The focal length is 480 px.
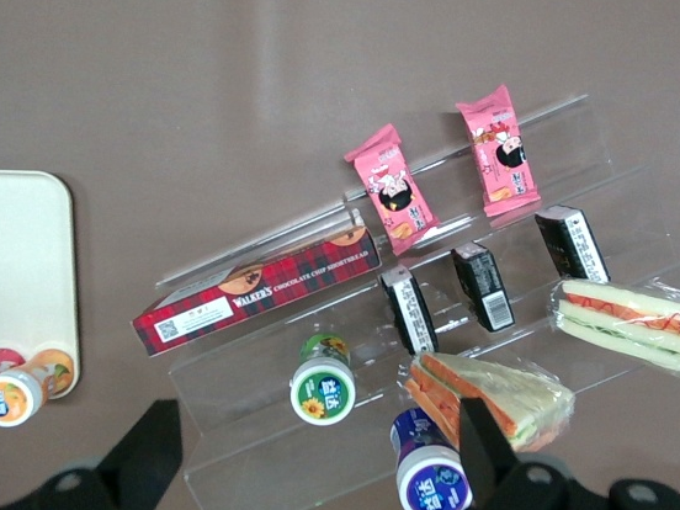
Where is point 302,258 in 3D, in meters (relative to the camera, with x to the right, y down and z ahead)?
(-0.034, 0.003, 0.441)

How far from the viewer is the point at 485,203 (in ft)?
1.60

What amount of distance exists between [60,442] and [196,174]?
37.2 cm

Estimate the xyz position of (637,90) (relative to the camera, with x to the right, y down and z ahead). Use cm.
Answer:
(34.1, -18.9, 52.4)

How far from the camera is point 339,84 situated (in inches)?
20.58

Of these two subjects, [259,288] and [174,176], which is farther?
[174,176]

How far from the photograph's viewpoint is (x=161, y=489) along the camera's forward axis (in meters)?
0.13

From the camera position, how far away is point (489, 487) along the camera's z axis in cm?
10.5

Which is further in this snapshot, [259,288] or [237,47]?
[237,47]

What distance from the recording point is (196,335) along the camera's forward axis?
45.4 centimetres

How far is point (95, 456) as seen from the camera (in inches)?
23.53

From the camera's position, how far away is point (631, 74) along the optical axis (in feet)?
1.71

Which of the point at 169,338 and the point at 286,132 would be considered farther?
the point at 286,132

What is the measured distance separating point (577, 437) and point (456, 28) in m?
0.52

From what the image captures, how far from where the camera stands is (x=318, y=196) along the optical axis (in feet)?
1.78

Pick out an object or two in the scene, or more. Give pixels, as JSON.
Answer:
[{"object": "shorter orange sandwich", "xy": [490, 393]}]

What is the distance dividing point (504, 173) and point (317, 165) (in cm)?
20.4

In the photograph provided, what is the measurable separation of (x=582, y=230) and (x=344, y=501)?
0.44m
